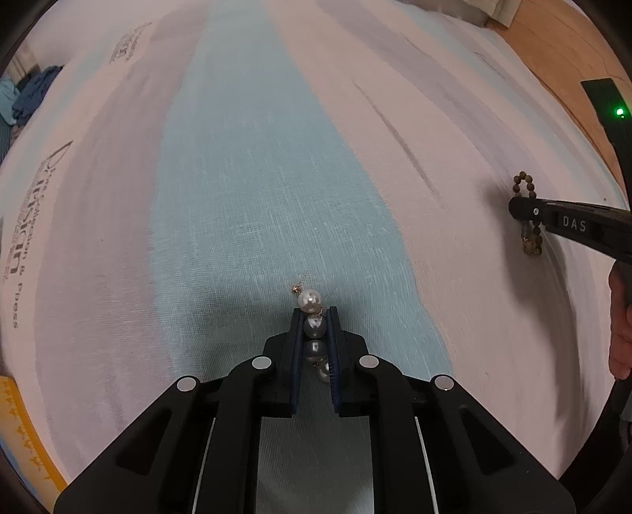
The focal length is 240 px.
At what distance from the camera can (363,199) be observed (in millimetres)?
149

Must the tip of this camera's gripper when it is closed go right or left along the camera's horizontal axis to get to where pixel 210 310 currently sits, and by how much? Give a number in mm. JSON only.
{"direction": "left", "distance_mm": 53}

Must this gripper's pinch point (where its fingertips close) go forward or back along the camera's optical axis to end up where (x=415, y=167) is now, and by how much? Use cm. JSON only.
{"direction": "forward", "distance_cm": 3.6}

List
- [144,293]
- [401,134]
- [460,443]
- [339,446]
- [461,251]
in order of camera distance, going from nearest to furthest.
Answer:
[460,443]
[339,446]
[144,293]
[461,251]
[401,134]

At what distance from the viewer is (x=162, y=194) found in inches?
5.57

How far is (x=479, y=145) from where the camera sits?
7.64 inches

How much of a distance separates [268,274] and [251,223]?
33mm

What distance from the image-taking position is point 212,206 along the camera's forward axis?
0.140 metres

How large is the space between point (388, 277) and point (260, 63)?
0.972ft

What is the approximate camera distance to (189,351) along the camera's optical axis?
107mm

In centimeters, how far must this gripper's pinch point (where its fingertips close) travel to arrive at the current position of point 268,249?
4.8

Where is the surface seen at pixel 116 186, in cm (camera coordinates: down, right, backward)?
(-6.1, -16.2, -14.3)

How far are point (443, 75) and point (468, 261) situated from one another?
0.350 m

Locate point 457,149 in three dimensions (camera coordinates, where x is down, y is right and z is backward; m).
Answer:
(-0.105, 0.136, -0.184)

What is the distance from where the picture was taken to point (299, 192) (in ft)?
0.483

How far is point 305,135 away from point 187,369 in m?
0.175

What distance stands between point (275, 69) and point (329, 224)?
0.225 metres

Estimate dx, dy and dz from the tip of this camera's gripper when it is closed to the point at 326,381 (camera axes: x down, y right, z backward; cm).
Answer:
(2.3, 0.6, 2.5)

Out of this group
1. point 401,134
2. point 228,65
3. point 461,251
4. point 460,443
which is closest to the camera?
point 460,443

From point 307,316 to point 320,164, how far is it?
102mm

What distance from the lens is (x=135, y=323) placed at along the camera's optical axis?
0.355 feet

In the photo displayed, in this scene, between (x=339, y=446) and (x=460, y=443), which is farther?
(x=339, y=446)

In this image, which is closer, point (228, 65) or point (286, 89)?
point (286, 89)

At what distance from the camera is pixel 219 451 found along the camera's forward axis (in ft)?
0.129

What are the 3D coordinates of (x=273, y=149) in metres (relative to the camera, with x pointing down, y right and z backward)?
(-0.080, -0.029, -0.162)

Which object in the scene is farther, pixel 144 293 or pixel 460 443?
pixel 144 293

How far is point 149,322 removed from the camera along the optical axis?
110 mm
